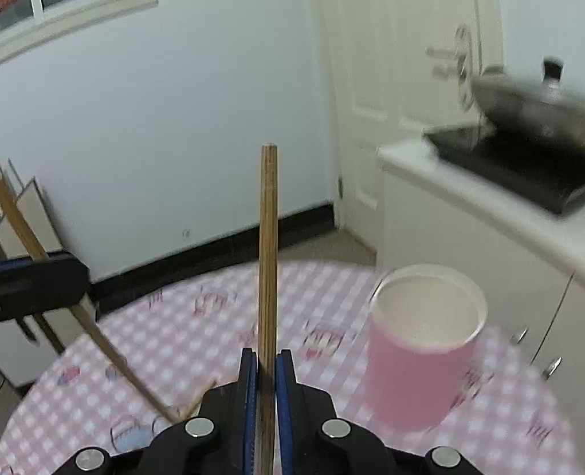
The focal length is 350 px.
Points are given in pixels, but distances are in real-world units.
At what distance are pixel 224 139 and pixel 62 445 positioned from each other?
4.863ft

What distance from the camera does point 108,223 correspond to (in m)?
1.496

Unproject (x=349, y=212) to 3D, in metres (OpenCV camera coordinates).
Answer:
(0.296, -0.131, 1.820)

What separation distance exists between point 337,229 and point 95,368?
1680 millimetres

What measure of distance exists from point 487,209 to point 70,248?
166.4 centimetres

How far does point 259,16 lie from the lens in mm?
1371

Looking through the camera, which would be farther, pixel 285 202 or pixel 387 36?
pixel 285 202

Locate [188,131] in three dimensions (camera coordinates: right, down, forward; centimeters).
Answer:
(-45.1, -47.8, 148.5)

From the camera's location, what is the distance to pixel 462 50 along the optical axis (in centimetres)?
82.9

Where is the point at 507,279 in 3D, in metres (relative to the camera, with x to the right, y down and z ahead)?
(0.291, 0.049, 0.412)

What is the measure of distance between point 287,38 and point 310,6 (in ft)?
0.671

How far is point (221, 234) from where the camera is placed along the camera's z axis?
177.7cm

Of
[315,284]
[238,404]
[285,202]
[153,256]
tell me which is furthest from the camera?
[285,202]

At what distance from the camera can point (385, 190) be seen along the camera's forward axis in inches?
24.92

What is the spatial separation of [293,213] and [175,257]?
658mm

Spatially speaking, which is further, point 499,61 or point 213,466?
point 499,61

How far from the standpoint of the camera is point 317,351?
13.22 inches

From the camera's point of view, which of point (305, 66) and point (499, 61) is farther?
point (305, 66)

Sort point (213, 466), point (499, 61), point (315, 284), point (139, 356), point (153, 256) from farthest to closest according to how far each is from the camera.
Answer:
point (153, 256) > point (499, 61) > point (315, 284) > point (139, 356) > point (213, 466)

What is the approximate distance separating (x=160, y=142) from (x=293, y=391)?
154.7 centimetres

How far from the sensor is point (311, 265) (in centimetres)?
46.0

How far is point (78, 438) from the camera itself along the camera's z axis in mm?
255

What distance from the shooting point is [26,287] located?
0.090 meters
